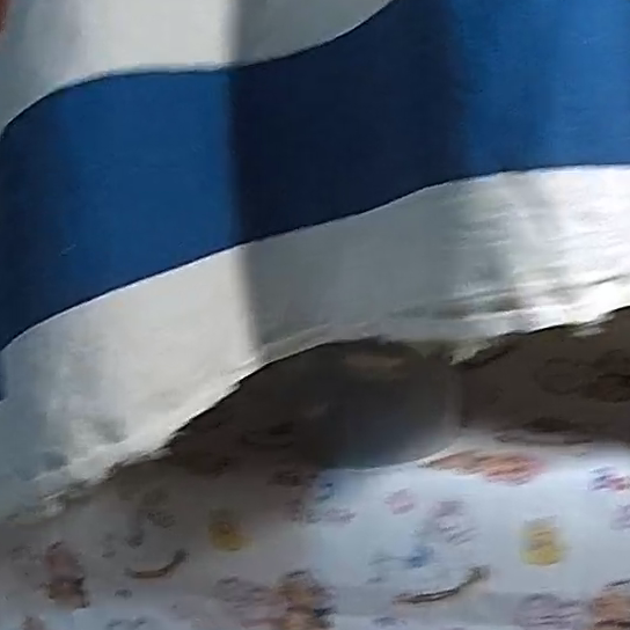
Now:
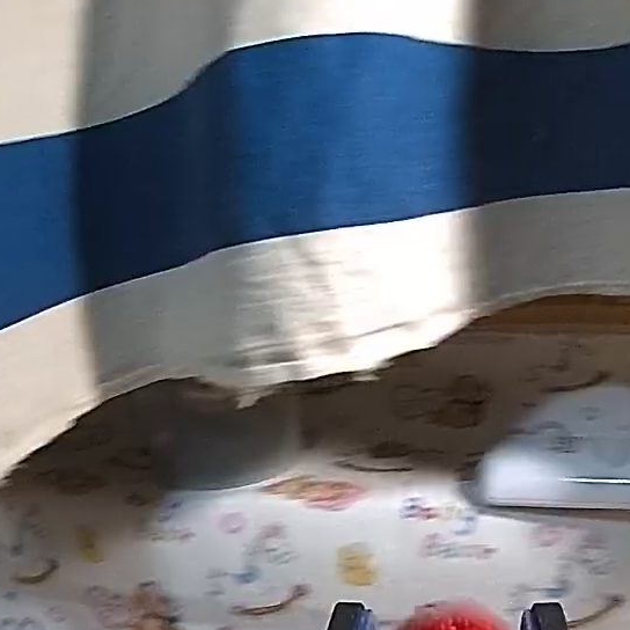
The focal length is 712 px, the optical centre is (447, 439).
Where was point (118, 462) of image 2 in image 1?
[248, 443]
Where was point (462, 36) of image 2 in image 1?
out of view
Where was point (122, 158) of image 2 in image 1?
[291, 95]
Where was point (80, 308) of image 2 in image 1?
[241, 259]
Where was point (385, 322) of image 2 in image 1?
[606, 272]
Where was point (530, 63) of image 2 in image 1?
out of view
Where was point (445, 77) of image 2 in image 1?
out of view
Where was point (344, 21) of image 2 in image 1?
out of view
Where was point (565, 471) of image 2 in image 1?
out of view
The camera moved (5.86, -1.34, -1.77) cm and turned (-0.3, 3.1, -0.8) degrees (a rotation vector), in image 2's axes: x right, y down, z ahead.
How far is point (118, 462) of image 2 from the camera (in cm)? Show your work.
Match in image 1: (248, 443)
Lens distortion: too large to triangulate
Estimated depth ≈ 33.2 cm
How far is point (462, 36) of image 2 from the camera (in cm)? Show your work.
Match in image 1: out of view, so can't triangulate
Estimated depth ≈ 23.7 cm
